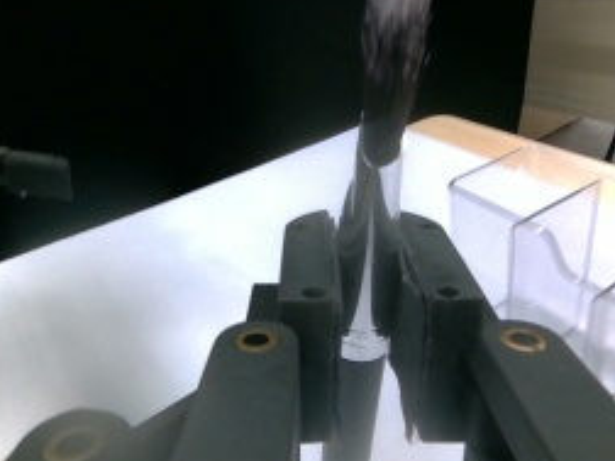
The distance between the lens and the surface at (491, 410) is 6.9 cm.
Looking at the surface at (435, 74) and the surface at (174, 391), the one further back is the surface at (435, 74).
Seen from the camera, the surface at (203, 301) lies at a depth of 37.6 cm.
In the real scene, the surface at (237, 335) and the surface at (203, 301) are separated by 31.5 cm, point to point.
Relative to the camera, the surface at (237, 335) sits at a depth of 7.0 cm.
